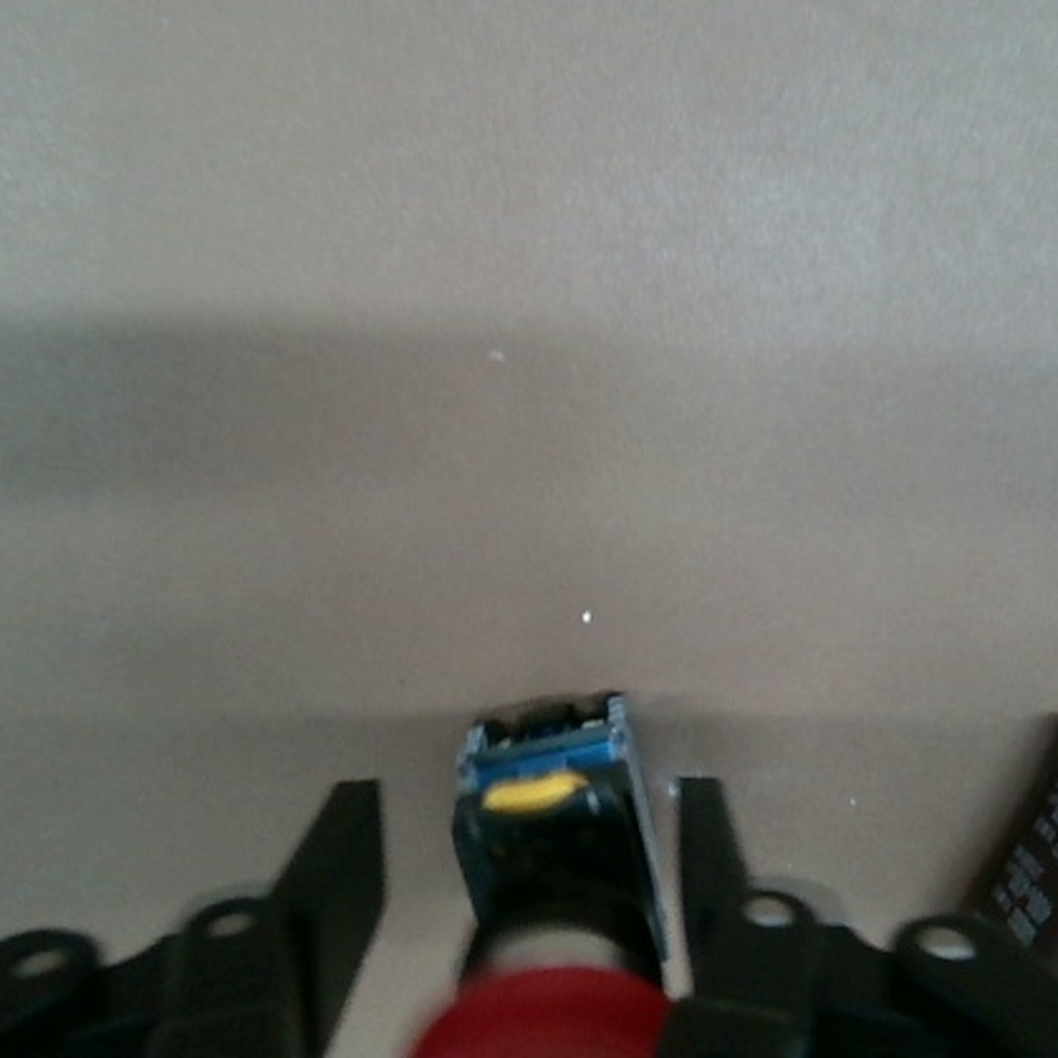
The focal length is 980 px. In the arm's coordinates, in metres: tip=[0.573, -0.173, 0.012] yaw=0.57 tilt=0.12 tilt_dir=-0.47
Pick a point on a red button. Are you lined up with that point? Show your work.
Red button: at (546, 1018)
Spot straight below the gripper: (529, 832)
Error right in the picture ≈ 0.003 m
Error up in the picture ≈ 0.008 m (as if seen from straight overhead; perspective puts the point's pixel below the landing spot)
Picture right, in the arm's axes = (cos(yaw), sin(yaw)) = (cos(0.57), sin(0.57)) = (0.842, 0.540)
Picture up, in the arm's axes = (-sin(yaw), cos(yaw)) = (-0.540, 0.842)
Move = error right × picture right + error up × picture up = 0.003 × (0.842, 0.540) + 0.008 × (-0.540, 0.842) = (-0.002, 0.008) m
Target = tip + move = (0.573, -0.173) + (-0.002, 0.008) = (0.571, -0.165) m
Length of the move = √((-0.002)² + 0.008²) = 0.008 m
Lined up (within 0.02 m)? 0.008 < 0.02, so yes
